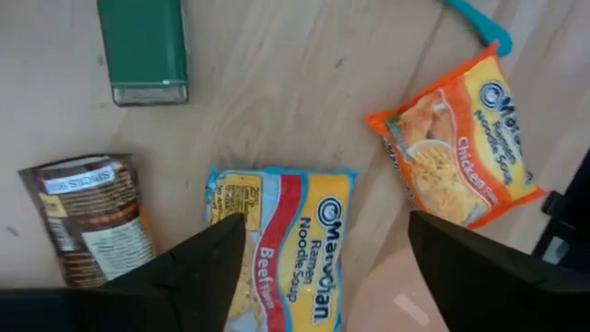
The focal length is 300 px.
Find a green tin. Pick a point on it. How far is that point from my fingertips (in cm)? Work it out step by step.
Where the fingertips would meet: at (325, 221), depth: about 11.0 cm
Green tin: at (143, 46), depth: about 16.0 cm
Forward = object depth - fingertip depth = 16.0 - 11.0 = 5.0 cm
Right of the fingertips: about -9.3 cm
Down from the fingertips: about -8.5 cm
Total distance = sqrt(forward^2 + right^2 + down^2) = sqrt(5.0^2 + (-9.3)^2 + (-8.5)^2) = 13.6 cm
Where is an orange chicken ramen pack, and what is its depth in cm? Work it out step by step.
Location: (461, 138)
Edges: (406, 184), (515, 121)
Apparent size = sqrt((515 - 406)^2 + (184 - 121)^2) = 126 px
Real size: about 10.3 cm
Distance from the camera = focal length * real size / apparent size = 300 * 10.3 / 126 = 24.5 cm
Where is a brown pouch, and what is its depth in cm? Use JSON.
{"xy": [88, 217], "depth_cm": 18.9}
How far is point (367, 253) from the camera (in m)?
0.275
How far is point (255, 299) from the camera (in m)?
0.213
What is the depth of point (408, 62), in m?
0.246
